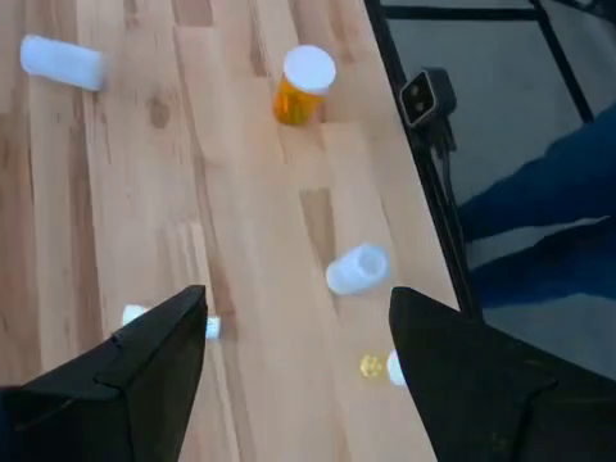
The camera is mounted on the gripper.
How far into the scene is the spot at column 297, row 140, counting from the camera in cm? Answer: About 41.0 centimetres from the camera.
If you measured straight from the spot at column 390, row 173 to the spot at column 508, row 291 with a ruler, what would you get in cm? Answer: It's about 79.9 centimetres.
Estimate depth: the spot at column 474, row 37. Report lengths in cm. Answer: I'd estimate 169.7 centimetres.
Judge whether the spot at column 390, row 173 lies more than 30 centimetres away from the camera. Answer: yes
How far is the spot at column 331, row 40 from me, looking through this camera in cm? Answer: Its depth is about 46.1 centimetres.
Tell me which of the spot at column 508, row 291 and the spot at column 522, row 82 is more distant from the lens. Answer: It would be the spot at column 522, row 82.
